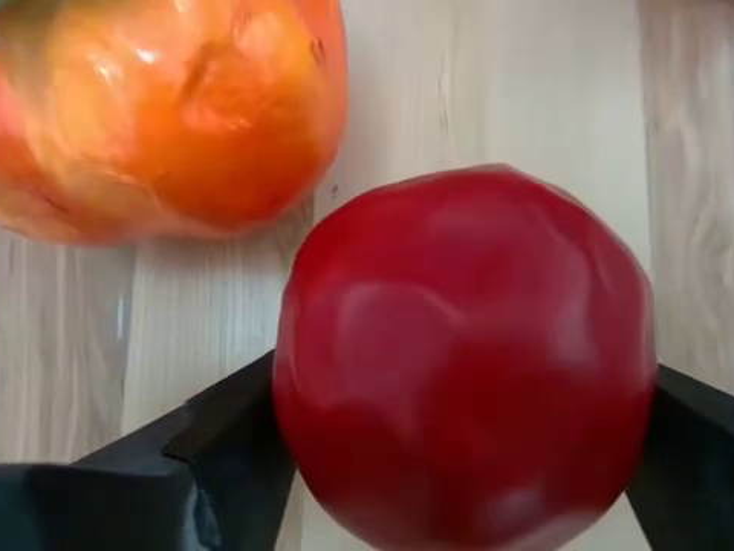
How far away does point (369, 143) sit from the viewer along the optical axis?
128 millimetres

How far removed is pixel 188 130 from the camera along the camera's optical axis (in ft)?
0.246

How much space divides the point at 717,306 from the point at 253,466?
0.118m

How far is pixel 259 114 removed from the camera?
79mm

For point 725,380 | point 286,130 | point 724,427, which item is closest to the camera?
point 724,427

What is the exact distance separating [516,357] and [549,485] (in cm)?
1.9

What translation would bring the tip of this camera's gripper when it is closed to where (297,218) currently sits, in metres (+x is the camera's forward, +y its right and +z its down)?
(0.017, -0.035, -0.034)

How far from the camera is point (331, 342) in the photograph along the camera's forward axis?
71mm

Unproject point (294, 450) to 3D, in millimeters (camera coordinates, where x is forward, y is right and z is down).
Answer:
(79, -11, 28)

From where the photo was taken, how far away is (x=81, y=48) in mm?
69

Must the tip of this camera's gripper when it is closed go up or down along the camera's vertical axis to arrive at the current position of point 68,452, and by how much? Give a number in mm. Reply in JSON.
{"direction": "down", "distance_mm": 21}

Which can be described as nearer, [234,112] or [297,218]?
[234,112]

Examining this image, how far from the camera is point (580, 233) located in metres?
0.071

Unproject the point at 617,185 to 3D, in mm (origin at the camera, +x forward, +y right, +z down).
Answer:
(125, 66, -23)

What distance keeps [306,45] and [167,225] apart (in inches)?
1.50

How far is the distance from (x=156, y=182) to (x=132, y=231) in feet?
0.047

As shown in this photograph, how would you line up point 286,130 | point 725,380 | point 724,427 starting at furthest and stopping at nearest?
point 725,380
point 286,130
point 724,427

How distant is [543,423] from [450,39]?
0.107 metres

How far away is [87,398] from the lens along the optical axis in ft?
0.397

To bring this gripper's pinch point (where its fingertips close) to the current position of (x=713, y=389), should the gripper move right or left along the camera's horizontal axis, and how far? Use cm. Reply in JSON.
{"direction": "right", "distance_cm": 3.8}

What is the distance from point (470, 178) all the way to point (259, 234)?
6.5 centimetres

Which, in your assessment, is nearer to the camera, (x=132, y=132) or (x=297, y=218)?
(x=132, y=132)

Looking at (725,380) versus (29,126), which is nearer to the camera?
(29,126)

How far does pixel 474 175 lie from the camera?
0.252 ft

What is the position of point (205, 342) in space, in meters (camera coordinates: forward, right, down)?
(0.122, -0.039, 0.016)

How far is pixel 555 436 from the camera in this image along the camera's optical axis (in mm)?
66

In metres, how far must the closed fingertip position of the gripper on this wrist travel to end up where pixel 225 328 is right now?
0.055
